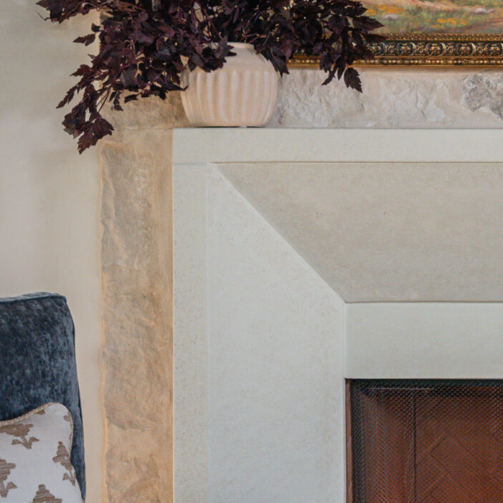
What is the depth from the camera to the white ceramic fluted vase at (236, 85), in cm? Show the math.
Opposite edges: (180, 92), (277, 92)
Real size across the line of sight: about 21.1 cm
Apparent size = 277 - 180 = 97 px
Focal length: about 1490 px
Depth = focal length * real size / apparent size = 1490 * 21.1 / 97 = 324.1 cm
